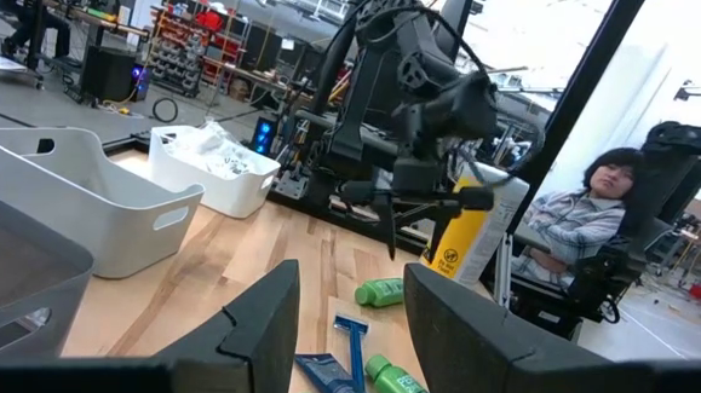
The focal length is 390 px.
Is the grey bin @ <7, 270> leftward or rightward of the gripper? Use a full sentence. Relative to the gripper, the grey bin @ <7, 270> is on the left.
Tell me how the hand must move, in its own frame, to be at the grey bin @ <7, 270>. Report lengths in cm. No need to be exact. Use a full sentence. The TCP reaches the grey bin @ <7, 270> after a tool-frame translation of 25 centimeters left, 9 centimeters down and 17 centimeters forward.
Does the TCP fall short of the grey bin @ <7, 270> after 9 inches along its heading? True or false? False.
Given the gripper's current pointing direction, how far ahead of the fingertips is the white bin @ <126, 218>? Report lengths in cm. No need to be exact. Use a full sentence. Looking down the gripper's axis, the fingertips are behind the white bin @ <126, 218> by 25 centimeters.
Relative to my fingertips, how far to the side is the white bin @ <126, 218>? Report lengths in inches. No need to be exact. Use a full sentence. The left/right gap between the gripper fingers and the white bin @ <126, 218> measures 8 inches left.
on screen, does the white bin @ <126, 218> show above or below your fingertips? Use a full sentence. In the photo, the white bin @ <126, 218> is above the fingertips.
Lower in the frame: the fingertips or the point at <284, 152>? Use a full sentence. The fingertips are lower in the frame.
